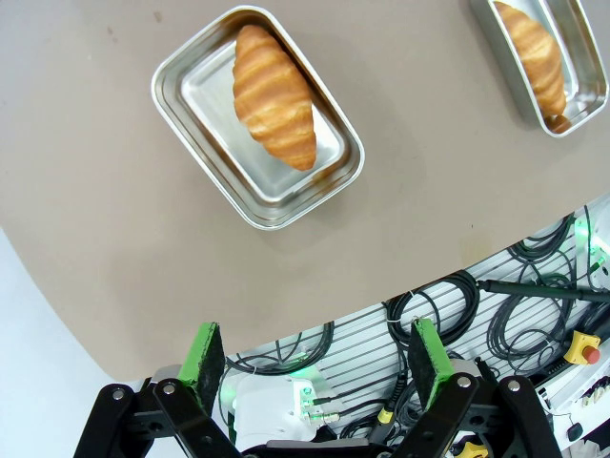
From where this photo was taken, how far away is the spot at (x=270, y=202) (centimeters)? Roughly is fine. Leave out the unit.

37

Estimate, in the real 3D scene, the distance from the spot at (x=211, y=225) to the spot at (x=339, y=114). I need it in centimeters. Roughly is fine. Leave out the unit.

19

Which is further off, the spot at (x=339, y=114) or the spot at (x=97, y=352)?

spot at (x=97, y=352)

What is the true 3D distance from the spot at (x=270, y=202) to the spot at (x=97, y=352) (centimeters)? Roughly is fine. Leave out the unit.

38

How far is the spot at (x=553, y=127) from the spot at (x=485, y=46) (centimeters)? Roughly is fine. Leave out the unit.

12

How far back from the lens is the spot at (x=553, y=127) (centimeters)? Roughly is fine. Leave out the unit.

31

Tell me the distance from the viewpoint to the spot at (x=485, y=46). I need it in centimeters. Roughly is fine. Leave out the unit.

30

